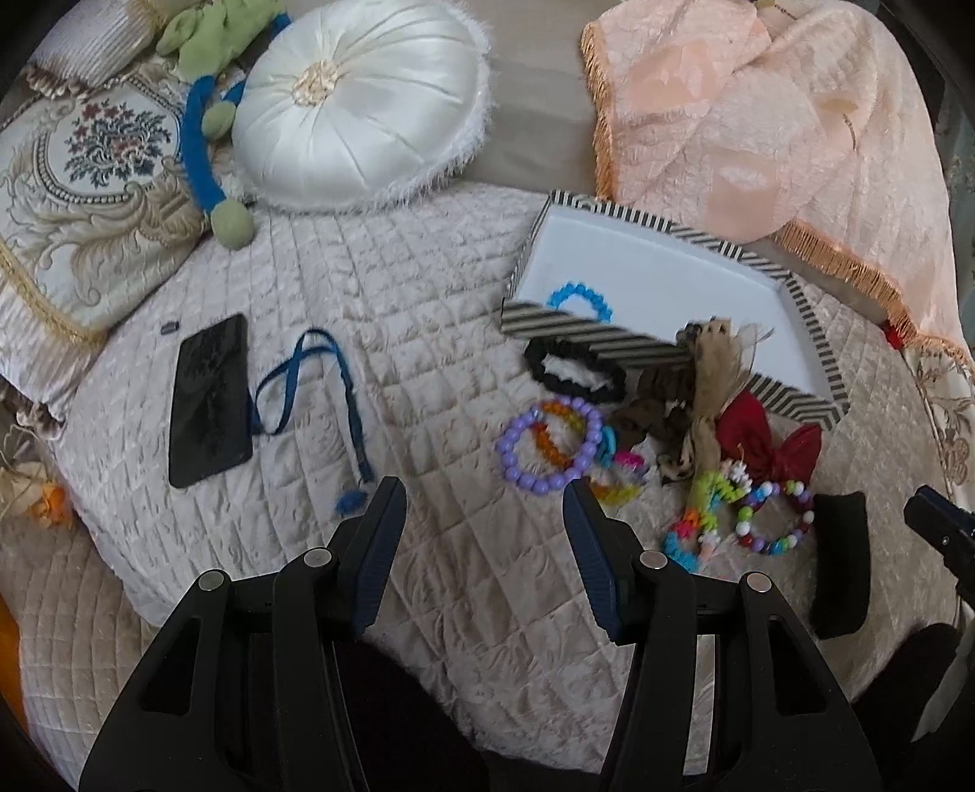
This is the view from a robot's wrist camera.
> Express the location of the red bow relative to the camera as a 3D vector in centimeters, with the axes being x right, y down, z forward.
(17.5, 2.1, 20.8)
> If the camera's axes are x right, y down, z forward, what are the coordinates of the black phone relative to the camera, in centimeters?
(-20.8, 0.3, 23.4)
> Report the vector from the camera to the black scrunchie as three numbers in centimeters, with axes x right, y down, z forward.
(4.2, -3.7, 27.0)
